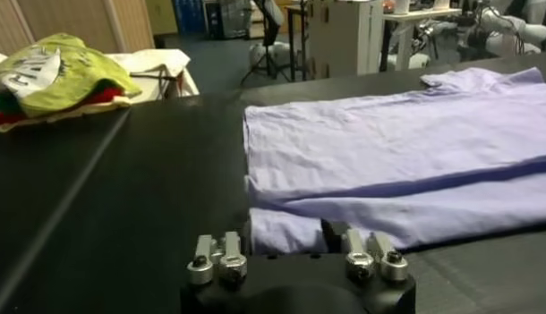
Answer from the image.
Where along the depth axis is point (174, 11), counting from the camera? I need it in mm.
approx. 6840 millimeters
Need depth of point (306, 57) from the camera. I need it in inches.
approx. 88.4 inches
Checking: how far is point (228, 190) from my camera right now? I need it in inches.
approx. 12.3 inches
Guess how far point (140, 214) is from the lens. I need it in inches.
approx. 11.5 inches
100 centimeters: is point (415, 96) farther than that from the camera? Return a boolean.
false
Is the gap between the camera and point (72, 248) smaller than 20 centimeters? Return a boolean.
false
